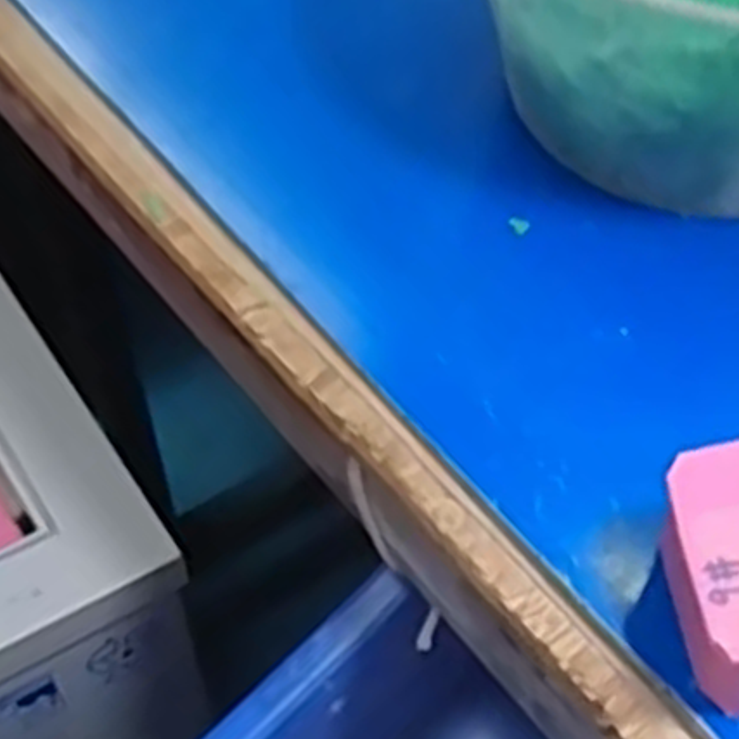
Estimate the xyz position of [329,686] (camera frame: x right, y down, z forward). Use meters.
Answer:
(-0.010, 0.084, 0.324)

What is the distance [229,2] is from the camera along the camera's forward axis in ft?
1.31

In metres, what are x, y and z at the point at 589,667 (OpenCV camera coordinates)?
(0.045, 0.061, 0.247)

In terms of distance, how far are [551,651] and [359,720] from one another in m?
0.12

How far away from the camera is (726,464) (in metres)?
0.24

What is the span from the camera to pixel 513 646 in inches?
10.87

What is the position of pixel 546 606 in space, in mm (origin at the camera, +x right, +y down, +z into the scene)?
(37, 50, 256)

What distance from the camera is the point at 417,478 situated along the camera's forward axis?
27.9cm

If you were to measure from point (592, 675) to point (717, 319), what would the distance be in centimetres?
11.9

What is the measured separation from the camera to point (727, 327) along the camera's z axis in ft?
1.06

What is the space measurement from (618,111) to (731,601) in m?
0.14

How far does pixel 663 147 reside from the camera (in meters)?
0.31

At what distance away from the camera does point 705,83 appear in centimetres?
28.7

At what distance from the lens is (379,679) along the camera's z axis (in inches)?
13.45

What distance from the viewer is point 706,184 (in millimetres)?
319

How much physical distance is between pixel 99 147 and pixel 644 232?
0.15m
